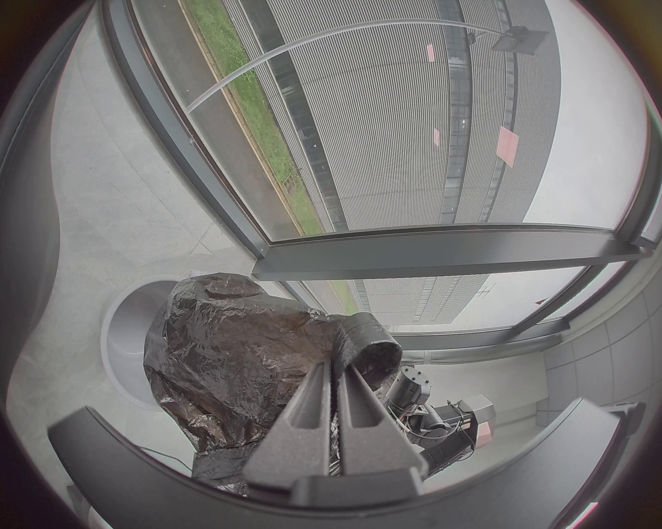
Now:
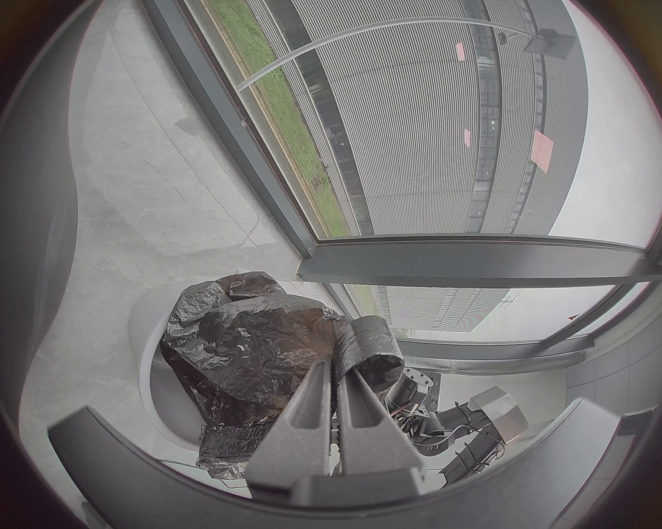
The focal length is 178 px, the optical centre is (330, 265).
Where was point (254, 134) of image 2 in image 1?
[202, 150]
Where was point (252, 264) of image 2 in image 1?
[205, 266]
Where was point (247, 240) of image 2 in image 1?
[199, 245]
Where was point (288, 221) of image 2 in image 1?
[238, 225]
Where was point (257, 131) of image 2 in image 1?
[204, 146]
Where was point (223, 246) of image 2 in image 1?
[177, 251]
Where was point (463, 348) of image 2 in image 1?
[436, 339]
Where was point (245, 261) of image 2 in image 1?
[198, 263]
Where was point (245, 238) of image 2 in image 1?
[197, 243]
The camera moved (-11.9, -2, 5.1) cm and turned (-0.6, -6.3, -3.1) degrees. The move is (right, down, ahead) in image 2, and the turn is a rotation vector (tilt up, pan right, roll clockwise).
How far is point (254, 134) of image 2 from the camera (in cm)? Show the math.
In image 1: (202, 150)
Lens distortion: too large to triangulate
Depth ≈ 40.3 cm
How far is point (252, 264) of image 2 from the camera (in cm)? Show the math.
In image 1: (205, 266)
Lens distortion: too large to triangulate
Depth ≈ 49.8 cm
